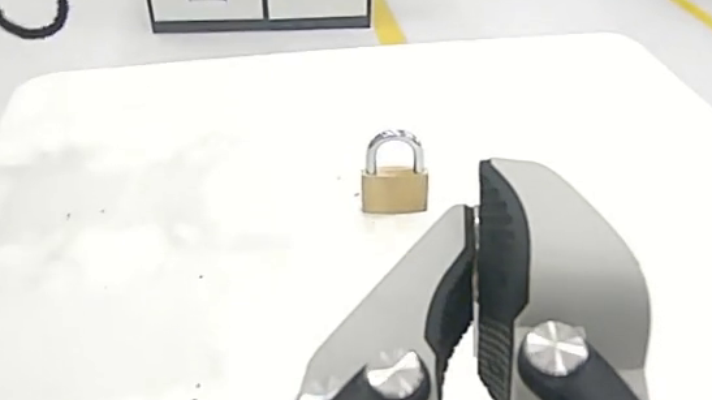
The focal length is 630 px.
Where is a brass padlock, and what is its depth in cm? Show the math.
Pixel: (388, 190)
Edge pixels: (362, 172), (426, 172)
Size in pixels = 426 - 362 = 64 px
True size ≈ 4.2 cm
Depth = focal length × true size / size in pixels = 630 × 4.2 / 64 = 41.3 cm
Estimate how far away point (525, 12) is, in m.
2.572
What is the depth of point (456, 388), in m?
0.318
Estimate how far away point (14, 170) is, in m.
0.445
